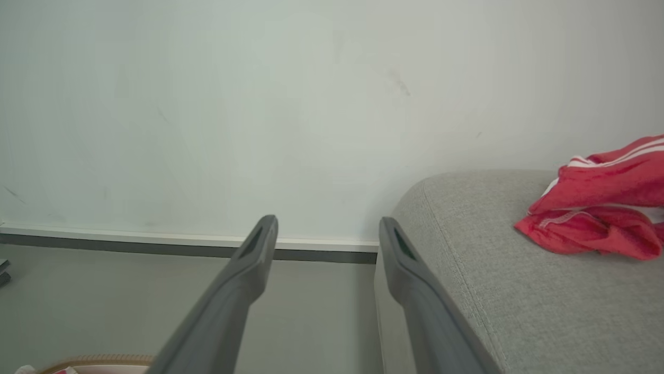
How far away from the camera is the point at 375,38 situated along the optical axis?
41.3 cm

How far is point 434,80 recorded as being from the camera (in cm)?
43.8

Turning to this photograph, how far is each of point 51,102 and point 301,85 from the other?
1.567ft

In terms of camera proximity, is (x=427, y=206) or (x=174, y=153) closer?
(x=427, y=206)

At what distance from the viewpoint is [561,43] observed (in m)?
0.401

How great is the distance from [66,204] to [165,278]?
298 millimetres

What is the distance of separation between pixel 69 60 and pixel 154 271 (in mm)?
461

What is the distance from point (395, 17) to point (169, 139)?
0.451m

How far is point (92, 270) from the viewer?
603mm

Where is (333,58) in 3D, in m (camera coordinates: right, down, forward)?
(0.002, -0.205, 0.428)

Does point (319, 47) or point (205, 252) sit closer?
point (319, 47)

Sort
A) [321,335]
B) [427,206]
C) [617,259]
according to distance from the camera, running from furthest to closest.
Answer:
[321,335]
[427,206]
[617,259]

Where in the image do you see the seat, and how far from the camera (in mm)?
[522,292], 195 mm

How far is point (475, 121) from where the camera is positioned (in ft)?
1.538

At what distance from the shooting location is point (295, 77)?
445 millimetres

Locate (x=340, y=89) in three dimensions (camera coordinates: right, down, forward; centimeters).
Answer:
(1.3, -16.4, 45.2)

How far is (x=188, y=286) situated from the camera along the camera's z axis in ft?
1.898

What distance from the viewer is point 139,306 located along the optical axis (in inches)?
20.77
